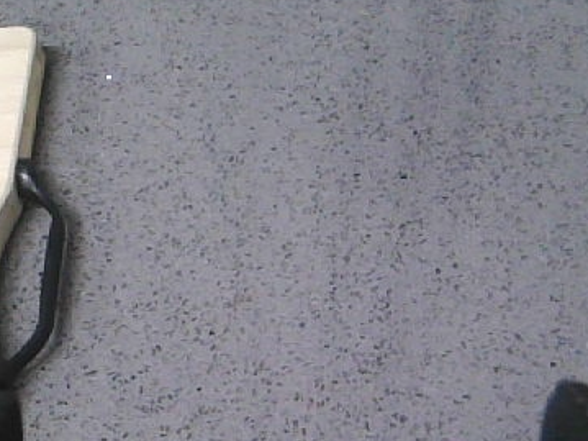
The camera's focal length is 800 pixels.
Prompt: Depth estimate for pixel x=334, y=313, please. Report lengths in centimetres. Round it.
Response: 31 centimetres

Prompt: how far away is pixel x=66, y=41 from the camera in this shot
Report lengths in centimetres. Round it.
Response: 41 centimetres

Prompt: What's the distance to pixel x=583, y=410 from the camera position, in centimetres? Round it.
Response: 10 centimetres

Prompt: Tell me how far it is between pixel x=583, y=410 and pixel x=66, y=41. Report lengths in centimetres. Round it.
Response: 36 centimetres

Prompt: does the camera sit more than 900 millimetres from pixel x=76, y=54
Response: No

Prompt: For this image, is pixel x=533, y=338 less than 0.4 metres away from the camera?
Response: Yes

